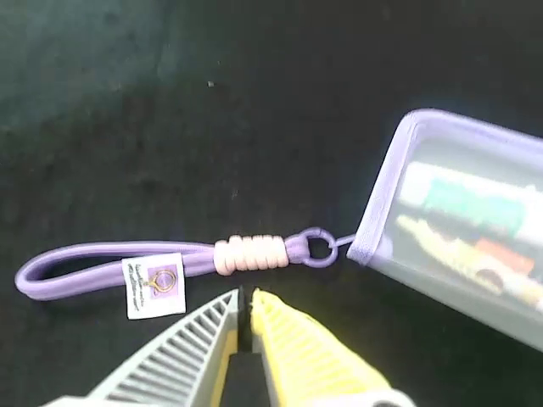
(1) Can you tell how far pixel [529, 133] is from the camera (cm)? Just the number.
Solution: 23.8
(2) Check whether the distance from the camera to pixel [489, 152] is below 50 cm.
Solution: Yes
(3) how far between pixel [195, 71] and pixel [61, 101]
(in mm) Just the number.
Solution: 91
